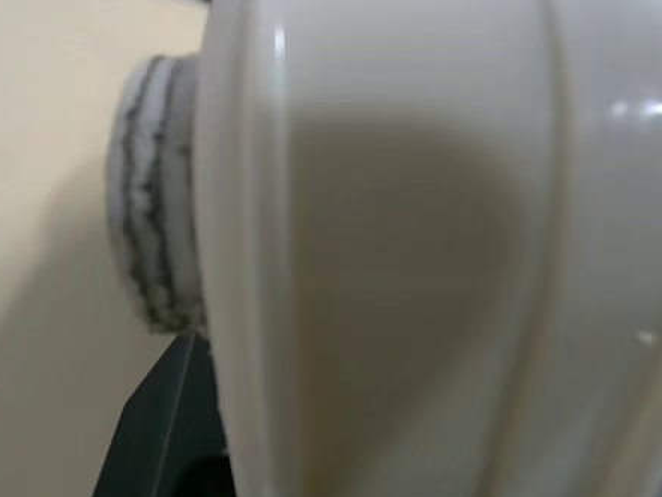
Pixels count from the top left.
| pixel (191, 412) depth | 2.6 in |
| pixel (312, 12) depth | 2.4 in |
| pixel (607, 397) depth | 2.5 in |
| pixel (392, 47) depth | 2.4 in |
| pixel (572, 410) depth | 2.6 in |
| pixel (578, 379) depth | 2.5 in |
